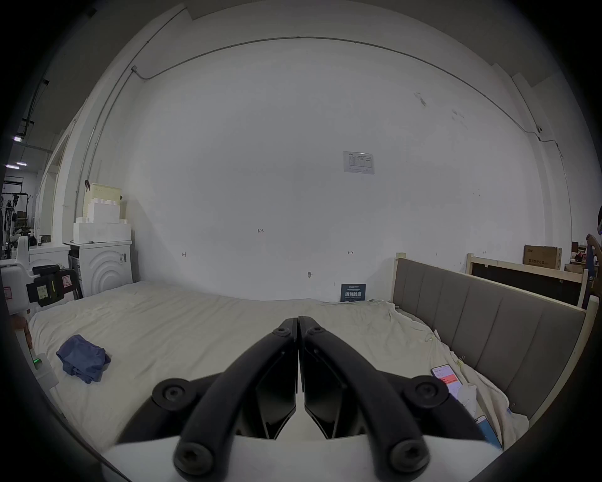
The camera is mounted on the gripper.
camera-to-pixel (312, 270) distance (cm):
118.0
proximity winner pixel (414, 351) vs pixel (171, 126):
pixel (414, 351)
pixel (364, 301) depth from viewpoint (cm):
111.0
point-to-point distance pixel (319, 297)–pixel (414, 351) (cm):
74.7
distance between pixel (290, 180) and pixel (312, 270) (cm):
62.7
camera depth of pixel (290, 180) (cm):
116.5
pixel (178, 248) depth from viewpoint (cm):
120.8
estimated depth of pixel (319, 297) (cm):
118.2
